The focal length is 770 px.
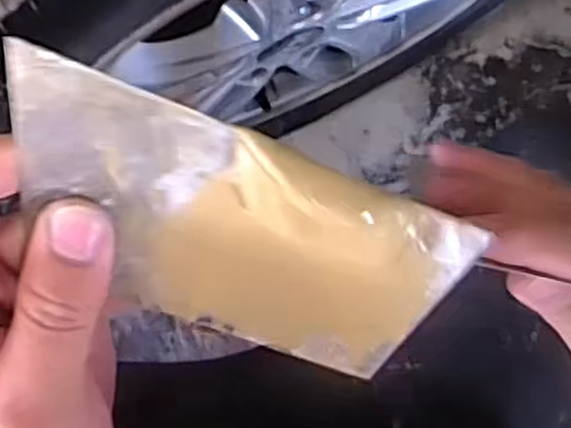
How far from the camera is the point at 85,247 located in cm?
22.1

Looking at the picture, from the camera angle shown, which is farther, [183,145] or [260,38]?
[260,38]

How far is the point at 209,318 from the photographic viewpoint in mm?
254

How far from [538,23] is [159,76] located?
0.598 meters

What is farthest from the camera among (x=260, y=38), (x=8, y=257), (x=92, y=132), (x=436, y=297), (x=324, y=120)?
(x=324, y=120)

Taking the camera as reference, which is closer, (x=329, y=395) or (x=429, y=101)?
(x=329, y=395)

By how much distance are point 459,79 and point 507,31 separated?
0.286 feet

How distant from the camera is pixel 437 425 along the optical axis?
0.572m

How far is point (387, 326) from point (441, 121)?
716 millimetres

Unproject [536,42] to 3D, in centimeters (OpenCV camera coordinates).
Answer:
(31.1, -21.3, 95.7)

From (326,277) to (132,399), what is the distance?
378mm

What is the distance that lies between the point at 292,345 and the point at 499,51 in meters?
0.785

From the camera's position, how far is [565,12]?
961mm

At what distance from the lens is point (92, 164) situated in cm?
21.3

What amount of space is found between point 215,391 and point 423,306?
0.364 meters

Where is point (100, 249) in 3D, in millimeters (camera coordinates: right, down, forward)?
(-53, 10, 223)

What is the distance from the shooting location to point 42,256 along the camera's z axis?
0.218 m

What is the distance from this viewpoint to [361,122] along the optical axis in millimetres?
933

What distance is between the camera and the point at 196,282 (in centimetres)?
24.3

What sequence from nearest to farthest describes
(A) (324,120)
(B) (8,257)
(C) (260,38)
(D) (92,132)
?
1. (D) (92,132)
2. (B) (8,257)
3. (C) (260,38)
4. (A) (324,120)

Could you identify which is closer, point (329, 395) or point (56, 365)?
point (56, 365)

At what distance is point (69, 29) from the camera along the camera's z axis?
381 millimetres

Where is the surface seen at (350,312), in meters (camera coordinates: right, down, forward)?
(0.022, 0.033, 0.253)
